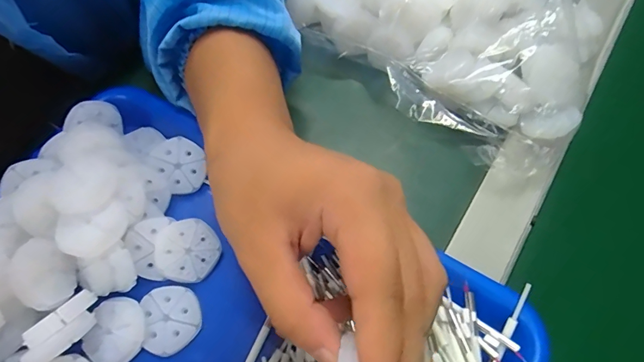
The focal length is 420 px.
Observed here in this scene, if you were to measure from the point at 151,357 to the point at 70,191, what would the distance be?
0.11 m

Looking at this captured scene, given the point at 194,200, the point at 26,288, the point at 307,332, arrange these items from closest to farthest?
1. the point at 307,332
2. the point at 26,288
3. the point at 194,200

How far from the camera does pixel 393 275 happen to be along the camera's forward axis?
0.16 metres

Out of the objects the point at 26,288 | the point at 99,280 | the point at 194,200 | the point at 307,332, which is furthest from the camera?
the point at 194,200

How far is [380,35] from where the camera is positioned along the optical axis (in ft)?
1.03

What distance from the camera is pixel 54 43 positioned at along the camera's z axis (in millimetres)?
253

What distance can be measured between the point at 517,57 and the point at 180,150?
24.2cm

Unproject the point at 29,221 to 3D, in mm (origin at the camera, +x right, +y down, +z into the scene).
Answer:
(-172, 24, 246)

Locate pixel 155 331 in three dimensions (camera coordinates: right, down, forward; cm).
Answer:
(-9.7, 8.8, 24.5)

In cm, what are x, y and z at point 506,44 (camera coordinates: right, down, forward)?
(12.6, -9.4, 28.7)

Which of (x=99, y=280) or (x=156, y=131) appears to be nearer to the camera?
(x=99, y=280)

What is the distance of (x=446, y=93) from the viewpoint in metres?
0.30

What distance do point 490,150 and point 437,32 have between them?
0.10 meters

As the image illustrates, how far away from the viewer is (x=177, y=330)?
9.68 inches

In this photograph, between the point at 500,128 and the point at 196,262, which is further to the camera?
the point at 500,128

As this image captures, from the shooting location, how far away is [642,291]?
93.1cm

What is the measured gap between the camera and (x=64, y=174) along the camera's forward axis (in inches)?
9.77

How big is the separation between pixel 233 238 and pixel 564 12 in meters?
0.28

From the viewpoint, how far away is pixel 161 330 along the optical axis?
0.24 m

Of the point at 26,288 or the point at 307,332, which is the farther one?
the point at 26,288

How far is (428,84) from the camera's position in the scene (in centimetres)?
30.9

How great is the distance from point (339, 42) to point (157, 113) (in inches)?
5.85

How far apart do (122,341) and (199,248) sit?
6.6 centimetres
